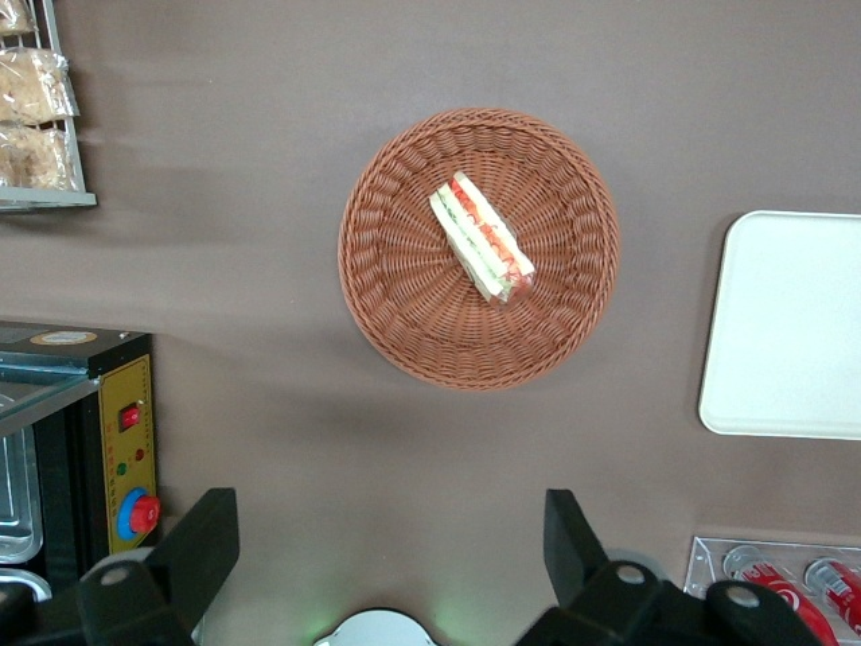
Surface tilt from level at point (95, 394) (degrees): 86°
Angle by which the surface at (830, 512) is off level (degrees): 0°
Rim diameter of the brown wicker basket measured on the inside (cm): 27.4 centimetres
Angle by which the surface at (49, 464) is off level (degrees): 15°
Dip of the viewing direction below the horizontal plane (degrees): 78°
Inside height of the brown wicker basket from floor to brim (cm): 4.7 centimetres
